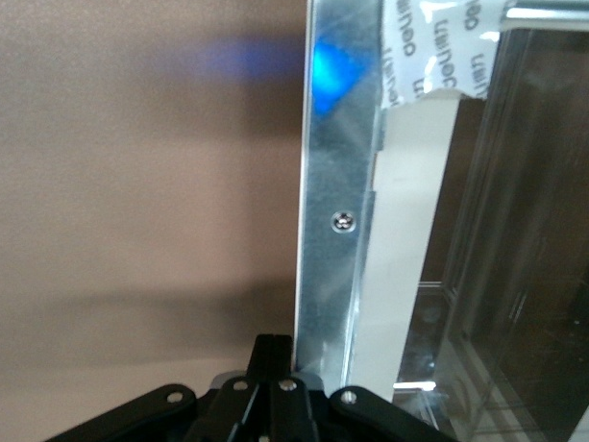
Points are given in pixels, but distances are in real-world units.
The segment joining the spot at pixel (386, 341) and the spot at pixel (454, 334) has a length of 6.1 cm.
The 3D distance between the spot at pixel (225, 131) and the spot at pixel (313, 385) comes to 9.0 cm.
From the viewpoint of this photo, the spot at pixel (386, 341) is 13.9 cm away.
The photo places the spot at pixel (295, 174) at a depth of 13.4 cm.
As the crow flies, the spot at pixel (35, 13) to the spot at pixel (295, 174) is 8.8 cm.
